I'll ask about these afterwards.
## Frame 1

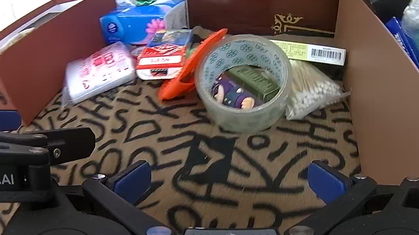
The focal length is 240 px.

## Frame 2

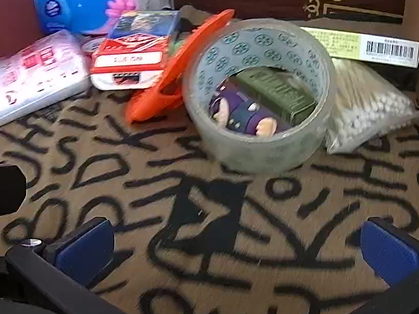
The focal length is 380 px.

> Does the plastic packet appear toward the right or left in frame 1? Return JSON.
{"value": "left"}
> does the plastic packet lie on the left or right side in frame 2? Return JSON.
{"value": "left"}
